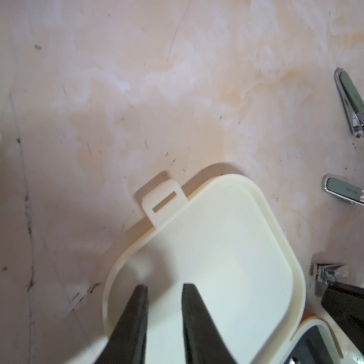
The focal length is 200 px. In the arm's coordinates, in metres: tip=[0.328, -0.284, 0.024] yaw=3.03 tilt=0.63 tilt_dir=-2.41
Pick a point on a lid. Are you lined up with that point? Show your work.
Lid: pixel (217, 252)
Where the gripper would land if lowered straight down: (158, 289)
Offset right in the image ≈ 0.036 m
Offset up in the image ≈ 0.012 m
Image right, in the arm's axes = (cos(yaw), sin(yaw)) = (cos(3.03), sin(3.03)) = (-0.994, 0.111)
Image up, in the arm's axes = (-sin(yaw), cos(yaw)) = (-0.111, -0.994)
Move = offset right × image right + offset up × image up = 0.036 × (-0.994, 0.111) + 0.012 × (-0.111, -0.994) = (-0.037, -0.008) m
Target = tip + move = (0.328, -0.284) + (-0.037, -0.008) = (0.291, -0.292) m
Length of the move = √((-0.037)² + (-0.008)²) = 0.038 m
Lined up (within 0.02 m)? 0.038 ≥ 0.02, so no
